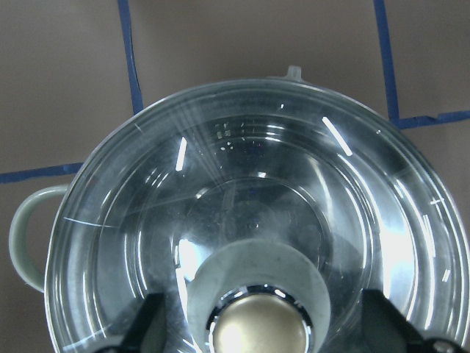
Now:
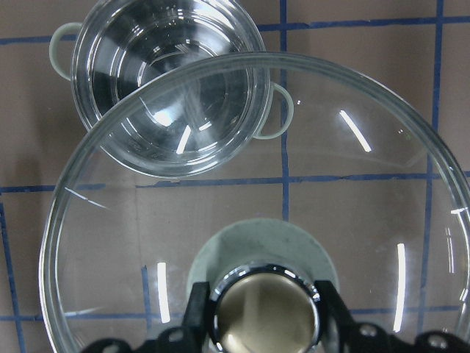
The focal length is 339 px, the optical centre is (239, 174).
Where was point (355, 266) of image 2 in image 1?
out of view
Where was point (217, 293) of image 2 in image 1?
moved
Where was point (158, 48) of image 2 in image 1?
[204, 189]
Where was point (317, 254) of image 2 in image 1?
moved
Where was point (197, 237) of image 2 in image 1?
out of view
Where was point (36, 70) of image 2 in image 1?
[4, 227]
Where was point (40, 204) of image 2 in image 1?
out of view
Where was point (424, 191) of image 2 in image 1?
out of view
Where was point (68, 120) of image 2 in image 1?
hidden
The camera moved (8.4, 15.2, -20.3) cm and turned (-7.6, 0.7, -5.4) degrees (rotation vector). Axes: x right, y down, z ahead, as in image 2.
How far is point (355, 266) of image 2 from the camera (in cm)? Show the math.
Same point in image 1: out of view, so can't triangulate
Depth by eye ≈ 58.0 cm
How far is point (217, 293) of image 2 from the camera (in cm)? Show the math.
Same point in image 1: it moved, so can't triangulate
Depth by eye ≈ 14.2 cm
